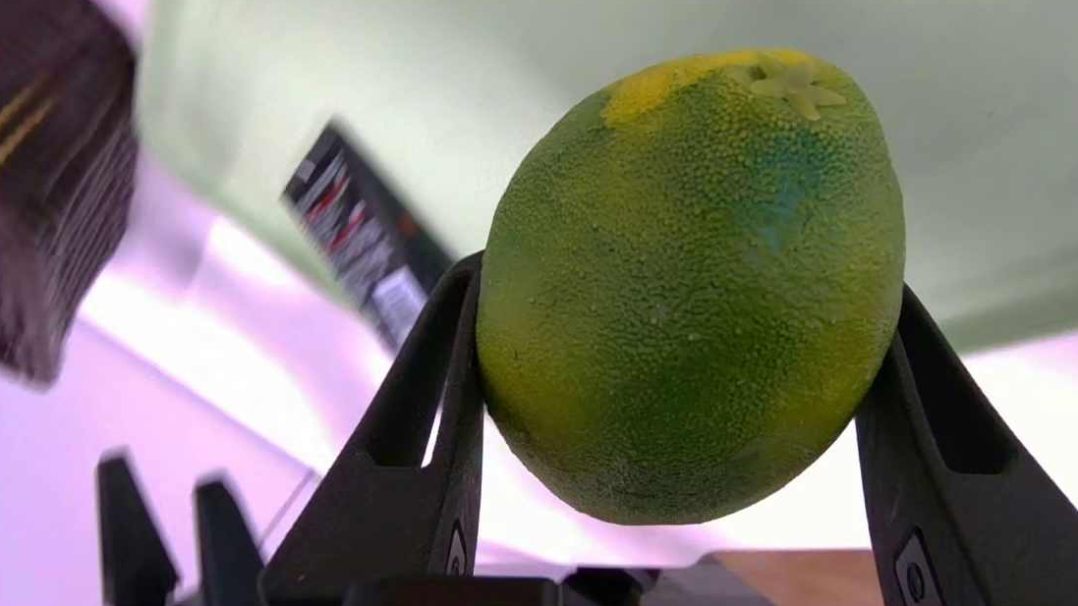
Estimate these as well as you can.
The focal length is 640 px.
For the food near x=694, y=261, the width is 0.060 metres.
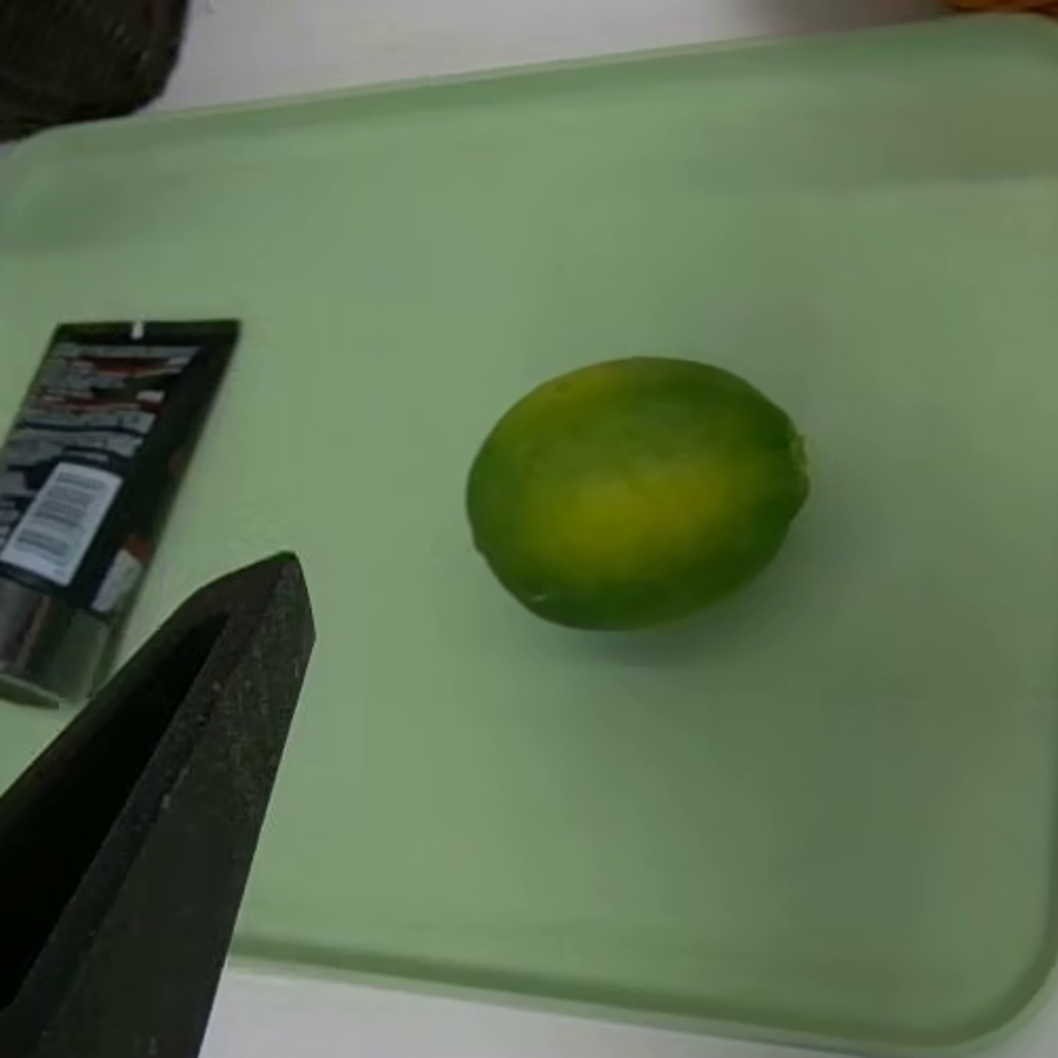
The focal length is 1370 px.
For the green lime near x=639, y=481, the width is 0.082 metres.
